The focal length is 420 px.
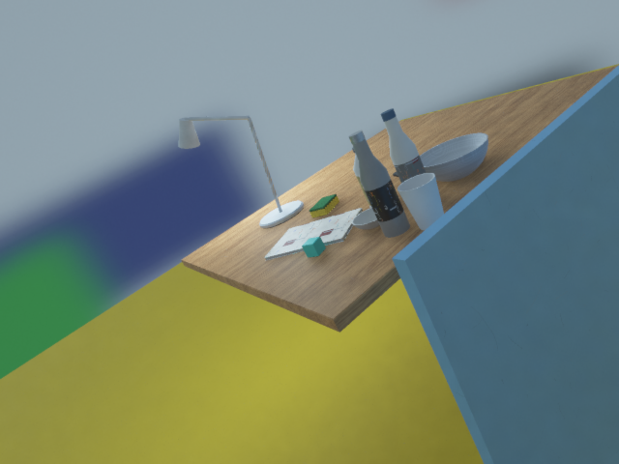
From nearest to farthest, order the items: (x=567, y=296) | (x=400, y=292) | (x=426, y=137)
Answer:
(x=567, y=296)
(x=426, y=137)
(x=400, y=292)

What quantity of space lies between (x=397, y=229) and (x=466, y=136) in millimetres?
379

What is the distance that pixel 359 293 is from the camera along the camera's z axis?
75.2 cm

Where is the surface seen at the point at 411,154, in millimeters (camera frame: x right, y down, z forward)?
(225, -171, 923)

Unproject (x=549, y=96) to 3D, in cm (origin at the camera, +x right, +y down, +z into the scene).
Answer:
(74.0, -41.8, 129.1)

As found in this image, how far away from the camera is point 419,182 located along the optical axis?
0.873m

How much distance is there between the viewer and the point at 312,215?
1.270 m

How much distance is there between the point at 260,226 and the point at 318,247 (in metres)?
0.482

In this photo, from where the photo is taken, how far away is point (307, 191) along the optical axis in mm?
1615

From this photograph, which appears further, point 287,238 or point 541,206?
point 287,238

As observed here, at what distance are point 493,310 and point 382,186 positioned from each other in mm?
396

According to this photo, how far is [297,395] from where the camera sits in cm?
201.4

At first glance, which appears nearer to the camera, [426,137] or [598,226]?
[598,226]

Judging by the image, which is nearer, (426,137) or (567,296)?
(567,296)

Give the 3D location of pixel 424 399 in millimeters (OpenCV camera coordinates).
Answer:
(451, 661, 1650)

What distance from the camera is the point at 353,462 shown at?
5.056 feet

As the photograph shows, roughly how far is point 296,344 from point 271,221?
1234 millimetres

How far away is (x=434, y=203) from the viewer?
825 mm

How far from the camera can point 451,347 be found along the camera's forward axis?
0.480 metres

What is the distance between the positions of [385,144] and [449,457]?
1.171 m

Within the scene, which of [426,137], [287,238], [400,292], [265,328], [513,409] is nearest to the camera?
[513,409]

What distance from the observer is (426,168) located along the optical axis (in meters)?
1.004

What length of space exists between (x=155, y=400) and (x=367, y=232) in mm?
2182
